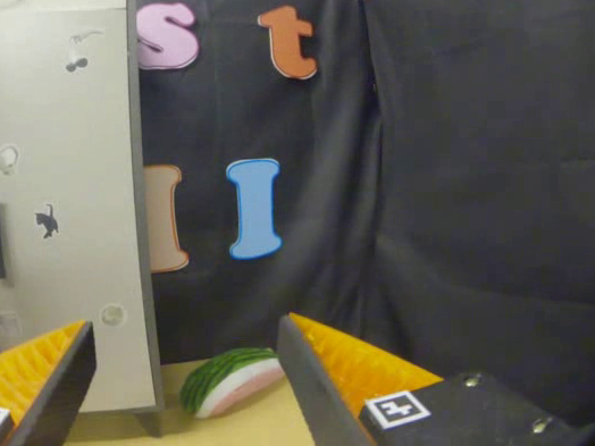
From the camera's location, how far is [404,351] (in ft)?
3.613

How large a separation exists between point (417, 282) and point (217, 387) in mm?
673

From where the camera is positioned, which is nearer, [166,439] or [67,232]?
[67,232]

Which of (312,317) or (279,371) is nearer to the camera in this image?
(279,371)

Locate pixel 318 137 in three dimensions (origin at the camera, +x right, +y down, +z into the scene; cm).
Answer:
(7.2, -29.0, 109.2)

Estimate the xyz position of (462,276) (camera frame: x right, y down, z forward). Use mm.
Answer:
(479, 180, 951)

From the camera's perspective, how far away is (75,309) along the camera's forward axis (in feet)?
1.528

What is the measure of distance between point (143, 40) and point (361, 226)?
90.6 cm

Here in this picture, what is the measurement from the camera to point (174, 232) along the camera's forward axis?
2.959 ft

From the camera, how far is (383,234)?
1.194 meters

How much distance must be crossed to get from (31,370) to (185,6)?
1.087 meters

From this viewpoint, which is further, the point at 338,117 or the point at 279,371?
the point at 338,117

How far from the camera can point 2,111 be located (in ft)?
1.235

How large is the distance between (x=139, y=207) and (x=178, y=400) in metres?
0.590

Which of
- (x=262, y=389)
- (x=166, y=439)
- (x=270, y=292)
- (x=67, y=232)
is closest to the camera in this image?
(x=67, y=232)

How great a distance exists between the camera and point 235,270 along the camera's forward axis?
3.330 feet

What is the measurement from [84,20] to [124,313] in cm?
55.4

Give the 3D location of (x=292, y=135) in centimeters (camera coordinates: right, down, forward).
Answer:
(-0.9, -28.9, 104.6)

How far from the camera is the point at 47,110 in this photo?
41.1 cm

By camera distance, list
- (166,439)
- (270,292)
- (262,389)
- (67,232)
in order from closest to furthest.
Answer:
(67,232)
(166,439)
(262,389)
(270,292)

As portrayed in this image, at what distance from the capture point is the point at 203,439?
2.085 ft

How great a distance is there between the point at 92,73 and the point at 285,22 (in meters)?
0.782

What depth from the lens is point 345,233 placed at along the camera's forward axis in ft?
3.787
